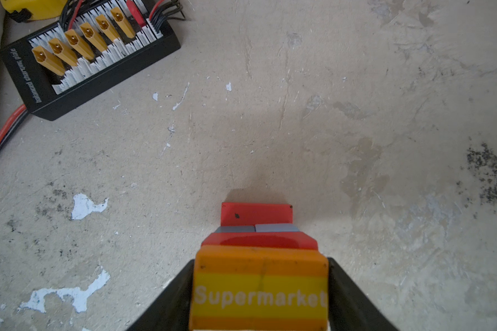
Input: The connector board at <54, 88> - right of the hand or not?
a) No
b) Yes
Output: a) No
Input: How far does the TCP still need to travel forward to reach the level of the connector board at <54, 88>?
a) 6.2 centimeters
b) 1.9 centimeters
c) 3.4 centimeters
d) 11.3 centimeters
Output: d) 11.3 centimeters
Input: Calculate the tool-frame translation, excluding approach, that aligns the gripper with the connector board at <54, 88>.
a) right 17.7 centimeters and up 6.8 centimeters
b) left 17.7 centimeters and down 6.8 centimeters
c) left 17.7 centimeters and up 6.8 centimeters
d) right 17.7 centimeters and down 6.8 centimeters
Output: c) left 17.7 centimeters and up 6.8 centimeters
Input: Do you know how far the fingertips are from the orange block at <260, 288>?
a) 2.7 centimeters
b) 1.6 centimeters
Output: b) 1.6 centimeters
